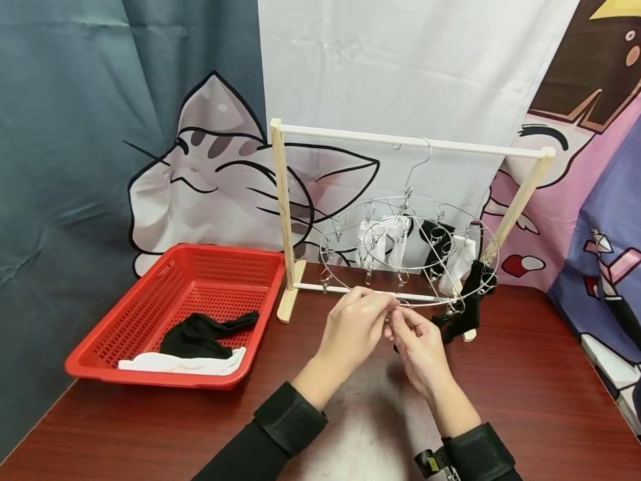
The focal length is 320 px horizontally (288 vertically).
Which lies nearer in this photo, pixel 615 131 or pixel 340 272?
pixel 615 131

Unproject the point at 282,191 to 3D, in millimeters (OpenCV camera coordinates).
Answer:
(-65, -96, 573)

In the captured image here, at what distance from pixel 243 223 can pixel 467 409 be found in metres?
0.690

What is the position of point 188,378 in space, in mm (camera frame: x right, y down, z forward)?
(-200, 235, 523)

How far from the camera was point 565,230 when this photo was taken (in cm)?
63.0

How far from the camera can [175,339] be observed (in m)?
0.663

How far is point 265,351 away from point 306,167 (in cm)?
43.8

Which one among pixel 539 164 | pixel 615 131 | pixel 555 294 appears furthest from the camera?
pixel 555 294

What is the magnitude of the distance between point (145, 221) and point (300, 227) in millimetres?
331

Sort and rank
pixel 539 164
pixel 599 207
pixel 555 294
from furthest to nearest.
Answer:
pixel 555 294 → pixel 599 207 → pixel 539 164

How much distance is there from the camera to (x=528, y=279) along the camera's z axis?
82.7 centimetres

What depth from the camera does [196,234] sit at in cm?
90.5

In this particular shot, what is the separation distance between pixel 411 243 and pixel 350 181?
0.252 m

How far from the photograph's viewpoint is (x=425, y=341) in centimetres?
43.0

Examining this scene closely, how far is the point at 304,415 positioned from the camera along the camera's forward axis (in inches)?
14.24

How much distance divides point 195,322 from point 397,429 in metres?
0.454

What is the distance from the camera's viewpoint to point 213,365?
552mm

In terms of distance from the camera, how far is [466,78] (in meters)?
0.540

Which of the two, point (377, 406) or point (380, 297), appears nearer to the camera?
point (380, 297)

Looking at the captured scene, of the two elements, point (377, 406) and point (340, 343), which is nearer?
point (340, 343)

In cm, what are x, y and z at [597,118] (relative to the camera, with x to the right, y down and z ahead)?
(49.1, -24.2, 50.4)

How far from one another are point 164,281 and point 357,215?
0.458 metres

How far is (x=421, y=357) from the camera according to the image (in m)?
0.414
